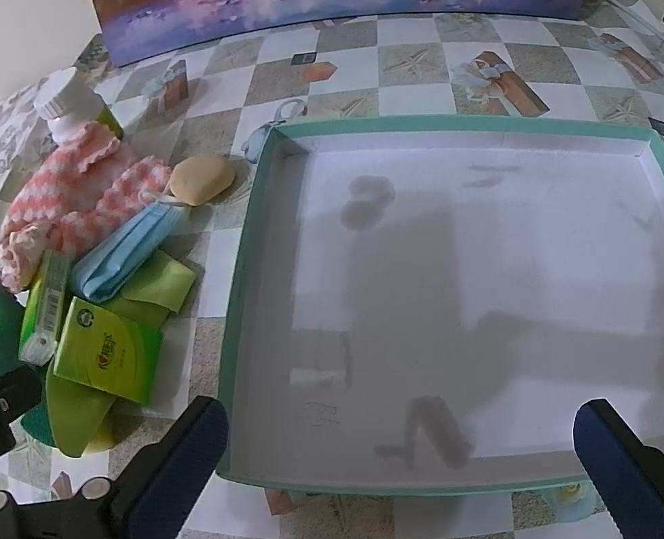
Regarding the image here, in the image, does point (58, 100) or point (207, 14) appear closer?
point (58, 100)

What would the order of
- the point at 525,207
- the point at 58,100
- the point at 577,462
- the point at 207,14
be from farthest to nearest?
the point at 207,14 → the point at 58,100 → the point at 525,207 → the point at 577,462

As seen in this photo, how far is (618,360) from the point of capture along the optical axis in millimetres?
192

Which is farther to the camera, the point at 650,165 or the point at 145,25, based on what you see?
the point at 145,25

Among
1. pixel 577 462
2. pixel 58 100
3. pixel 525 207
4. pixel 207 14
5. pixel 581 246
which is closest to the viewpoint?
pixel 577 462

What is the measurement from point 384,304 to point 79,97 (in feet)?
0.996

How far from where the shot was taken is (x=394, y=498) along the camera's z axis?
7.40 inches

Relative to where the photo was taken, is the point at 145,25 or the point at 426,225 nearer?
the point at 426,225

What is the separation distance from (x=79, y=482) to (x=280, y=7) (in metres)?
0.482

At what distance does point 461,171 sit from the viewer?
27.1 cm

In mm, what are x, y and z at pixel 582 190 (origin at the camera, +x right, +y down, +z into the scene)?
(171, -57, 248)

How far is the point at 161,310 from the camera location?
25.8 centimetres

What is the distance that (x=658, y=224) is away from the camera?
224 millimetres

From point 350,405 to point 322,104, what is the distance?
0.243 metres

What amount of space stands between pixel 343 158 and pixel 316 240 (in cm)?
7.0

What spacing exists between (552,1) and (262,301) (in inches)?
17.23

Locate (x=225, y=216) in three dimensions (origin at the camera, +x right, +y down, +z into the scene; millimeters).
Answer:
(-79, -38, 296)

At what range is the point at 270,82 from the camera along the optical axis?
0.363 meters

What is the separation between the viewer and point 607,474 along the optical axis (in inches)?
2.85

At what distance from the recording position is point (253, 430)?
218 millimetres

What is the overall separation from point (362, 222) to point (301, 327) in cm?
7.8

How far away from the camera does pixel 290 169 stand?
0.299m

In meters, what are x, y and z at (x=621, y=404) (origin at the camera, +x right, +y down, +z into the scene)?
(0.157, 0.076, 0.181)
